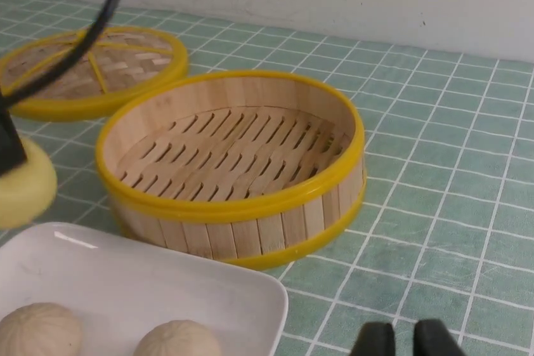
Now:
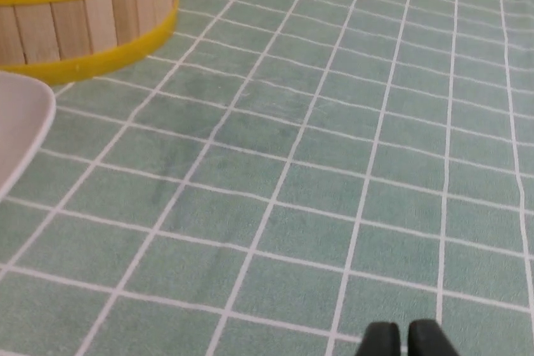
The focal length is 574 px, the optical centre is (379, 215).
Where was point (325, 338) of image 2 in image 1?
out of view
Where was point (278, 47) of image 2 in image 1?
[447, 209]
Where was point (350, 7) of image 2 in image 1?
[508, 154]
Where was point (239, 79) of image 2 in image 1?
[417, 247]
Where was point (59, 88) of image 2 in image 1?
[283, 269]
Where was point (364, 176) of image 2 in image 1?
[529, 350]
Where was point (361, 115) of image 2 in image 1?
[522, 279]
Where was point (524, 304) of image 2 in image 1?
out of view
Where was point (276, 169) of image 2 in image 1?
hidden
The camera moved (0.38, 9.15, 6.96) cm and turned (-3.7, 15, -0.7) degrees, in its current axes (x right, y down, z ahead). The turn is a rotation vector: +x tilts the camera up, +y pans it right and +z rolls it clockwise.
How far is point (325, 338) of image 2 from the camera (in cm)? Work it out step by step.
In image 1: out of view, so can't triangulate
Depth ~ 25.8 cm
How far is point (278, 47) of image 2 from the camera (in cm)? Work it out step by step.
In image 1: (447, 209)
Lens distortion: small
With the camera's turn undone = (447, 209) rotated by (3.7, -15, 0.7) degrees = (296, 171)
Parallax in y = 171 - 47 = 124 px
Pixels from centre = 171 - 215 = -44 px
Depth = (focal length * move down - pixels from centre * move ahead) / parallax = (574 * 9.15 - (-44) * 6.96) / 124 = (5252.1 - (-306.24)) / 124 = 5558.34 / 124 = 44.8 cm
